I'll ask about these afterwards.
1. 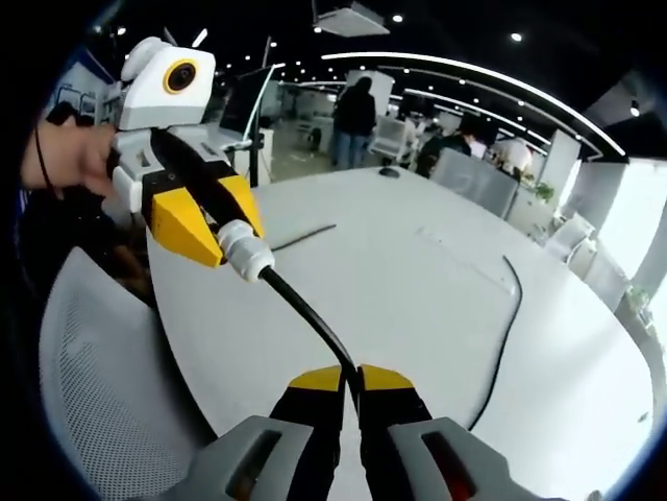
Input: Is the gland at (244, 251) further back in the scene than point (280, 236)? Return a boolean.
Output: False
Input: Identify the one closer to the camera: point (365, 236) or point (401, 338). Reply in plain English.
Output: Of the two, point (365, 236) and point (401, 338), the one nearest the camera is point (401, 338).
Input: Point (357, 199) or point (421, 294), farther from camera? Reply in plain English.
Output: Of point (357, 199) and point (421, 294), the one sitting further away is point (357, 199).
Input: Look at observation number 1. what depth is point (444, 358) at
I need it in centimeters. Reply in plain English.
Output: From where the picture was taken, point (444, 358) is about 28 centimeters away.
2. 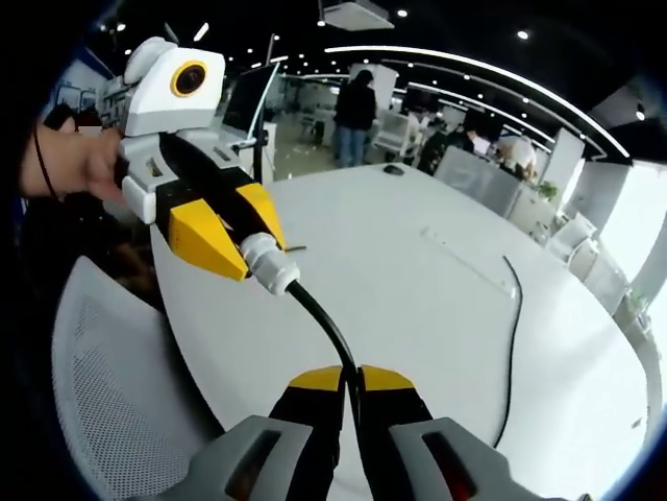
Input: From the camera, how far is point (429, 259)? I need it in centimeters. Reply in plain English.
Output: Point (429, 259) is at a depth of 48 centimeters.
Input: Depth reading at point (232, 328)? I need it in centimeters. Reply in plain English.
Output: The distance between the lens and point (232, 328) is 28 centimeters.
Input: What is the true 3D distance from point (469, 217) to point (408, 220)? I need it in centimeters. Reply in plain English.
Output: Measured point to point, point (469, 217) and point (408, 220) are 34 centimeters apart.
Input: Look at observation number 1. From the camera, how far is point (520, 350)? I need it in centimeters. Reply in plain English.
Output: The image puts point (520, 350) at a depth of 29 centimeters.
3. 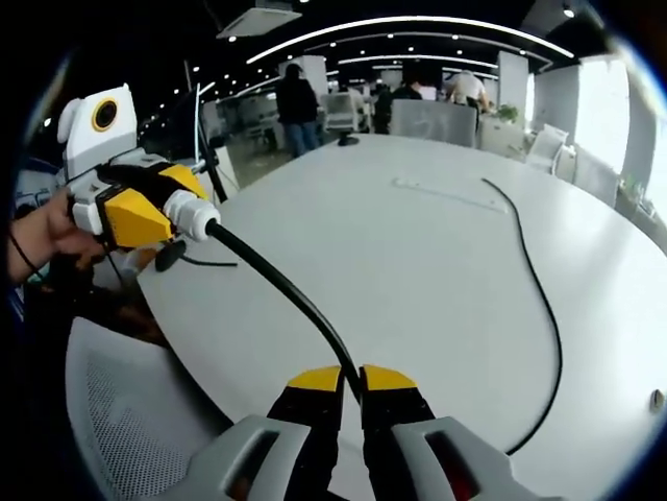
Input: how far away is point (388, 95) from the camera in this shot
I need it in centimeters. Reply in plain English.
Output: The distance between the lens and point (388, 95) is 199 centimeters.
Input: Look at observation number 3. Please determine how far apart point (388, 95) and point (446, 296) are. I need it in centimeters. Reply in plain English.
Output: Point (388, 95) and point (446, 296) sit about 262 centimeters from each other.
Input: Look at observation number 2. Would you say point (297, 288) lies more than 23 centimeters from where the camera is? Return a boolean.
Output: False
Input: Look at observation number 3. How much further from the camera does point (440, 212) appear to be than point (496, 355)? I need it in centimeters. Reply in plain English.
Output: From the camera, point (440, 212) is more distant than point (496, 355) by 23 centimeters.
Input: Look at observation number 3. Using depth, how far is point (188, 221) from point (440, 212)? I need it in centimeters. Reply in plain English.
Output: The distance from point (188, 221) to point (440, 212) is 45 centimeters.
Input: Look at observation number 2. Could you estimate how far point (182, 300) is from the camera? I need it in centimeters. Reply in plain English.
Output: The camera is separated from point (182, 300) by 29 centimeters.
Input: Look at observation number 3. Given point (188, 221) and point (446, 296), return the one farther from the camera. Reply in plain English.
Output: Comparing how far point (188, 221) and point (446, 296) are from the camera, the farther is point (446, 296).
